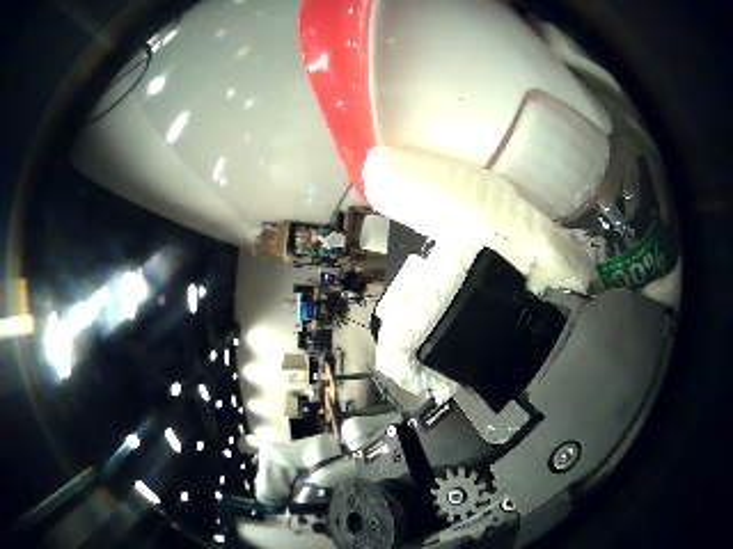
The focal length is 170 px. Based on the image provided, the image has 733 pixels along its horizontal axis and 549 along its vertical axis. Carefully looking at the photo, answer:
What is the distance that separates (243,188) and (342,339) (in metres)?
4.197

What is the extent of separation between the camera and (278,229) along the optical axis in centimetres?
223.8

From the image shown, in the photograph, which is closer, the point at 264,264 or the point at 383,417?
the point at 383,417

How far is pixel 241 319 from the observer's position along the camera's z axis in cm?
489.0

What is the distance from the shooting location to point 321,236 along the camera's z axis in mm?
1454

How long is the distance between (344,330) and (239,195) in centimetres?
382.4

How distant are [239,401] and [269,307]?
143.87 inches

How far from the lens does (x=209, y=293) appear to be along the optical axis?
3743 millimetres

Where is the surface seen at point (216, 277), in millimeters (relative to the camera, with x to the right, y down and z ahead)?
(-4285, 185, 4098)

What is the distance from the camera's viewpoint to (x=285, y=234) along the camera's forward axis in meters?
2.244

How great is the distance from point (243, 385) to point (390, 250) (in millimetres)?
6862

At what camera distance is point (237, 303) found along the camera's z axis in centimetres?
491.8

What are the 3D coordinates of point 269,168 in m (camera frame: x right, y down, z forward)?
(-0.692, -0.758, 1.054)

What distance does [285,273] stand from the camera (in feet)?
17.701

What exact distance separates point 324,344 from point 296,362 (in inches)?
42.12

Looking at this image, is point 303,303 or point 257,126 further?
point 303,303

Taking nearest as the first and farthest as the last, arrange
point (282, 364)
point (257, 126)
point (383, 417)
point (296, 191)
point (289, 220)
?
1. point (383, 417)
2. point (257, 126)
3. point (296, 191)
4. point (289, 220)
5. point (282, 364)

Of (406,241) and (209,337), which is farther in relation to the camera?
(209,337)

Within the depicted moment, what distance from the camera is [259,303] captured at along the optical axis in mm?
5119

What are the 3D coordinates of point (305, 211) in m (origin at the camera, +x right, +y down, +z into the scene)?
(-0.665, -0.689, 1.880)

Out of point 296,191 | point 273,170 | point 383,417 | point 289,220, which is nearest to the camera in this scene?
point 383,417

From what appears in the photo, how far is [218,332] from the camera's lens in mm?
4014

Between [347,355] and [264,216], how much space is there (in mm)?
3562
